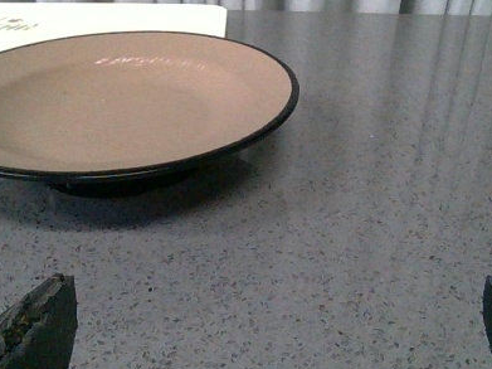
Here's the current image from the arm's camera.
[request] What's the lateral misalignment of the plate located at (108, 107) relative to the jaws?
[reply] left 92 millimeters
[request] How far forward, along the gripper's axis, is the plate located at (108, 107) from the tips of the jaws?
[reply] 252 millimeters
